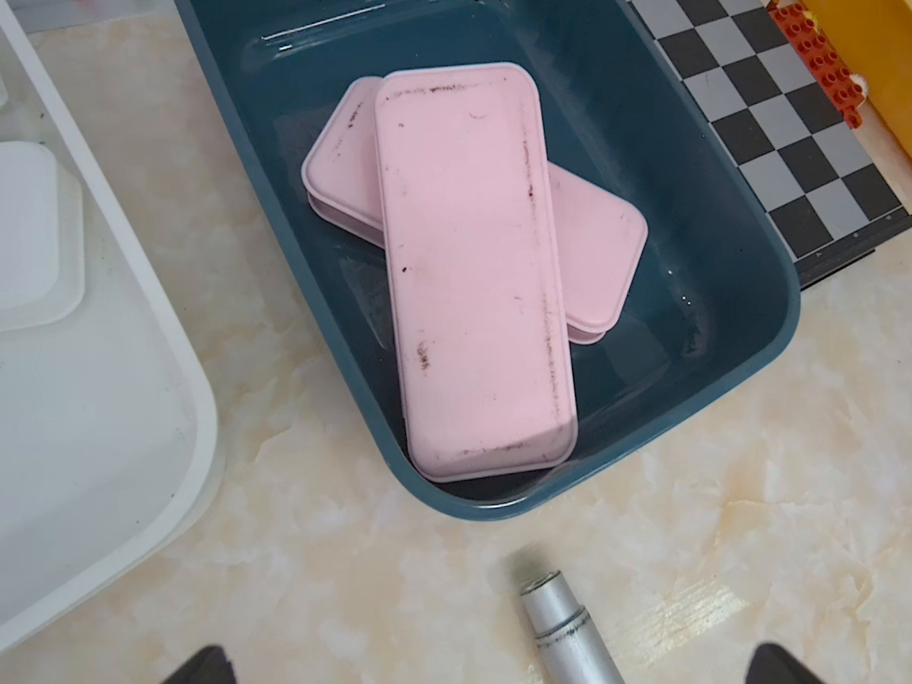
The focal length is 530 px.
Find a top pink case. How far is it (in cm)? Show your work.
Pixel: (477, 302)
Edge pixels: (450, 67), (496, 473)
Size in pixels = √((496 − 450)² + (473 − 67)²) = 409 px
Physical size ≈ 19.9 cm
Depth = focal length × physical size / size in pixels = 530 × 19.9 / 409 = 25.8 cm
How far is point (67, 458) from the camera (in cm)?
27.0
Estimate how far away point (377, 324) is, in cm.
31.7
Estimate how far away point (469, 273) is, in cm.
27.3
